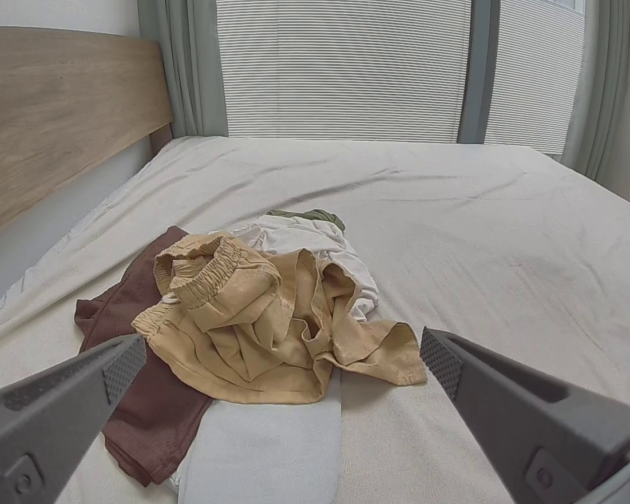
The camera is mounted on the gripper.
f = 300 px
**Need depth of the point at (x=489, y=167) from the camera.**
Estimated at 3.6 feet.

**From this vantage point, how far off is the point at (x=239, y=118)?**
The depth is 4.4 feet.

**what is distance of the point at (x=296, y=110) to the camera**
About 4.5 feet from the camera.

